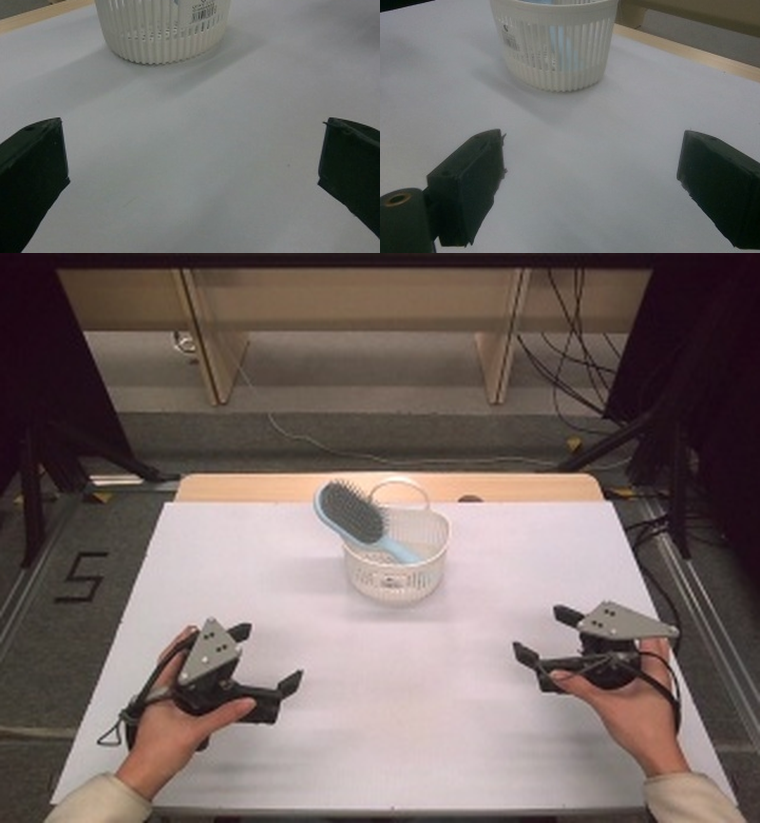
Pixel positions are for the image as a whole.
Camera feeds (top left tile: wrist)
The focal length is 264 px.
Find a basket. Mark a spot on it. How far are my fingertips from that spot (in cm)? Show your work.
Where the fingertips would meet: at (194, 125), depth ≈ 11.4 cm
Basket: at (160, 11), depth ≈ 24.3 cm
Ahead = object depth − fingertip depth = 24.3 − 11.4 = 12.9 cm
Right of the fingertips ≈ -2.0 cm
Down from the fingertips ≈ -9.7 cm
Total distance = √(ahead² + right² + down²) = √(12.9² + (-2.0)² + (-9.7)²) = 16.3 cm
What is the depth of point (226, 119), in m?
0.23
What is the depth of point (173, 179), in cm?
19.0
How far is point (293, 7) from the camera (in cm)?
40.3
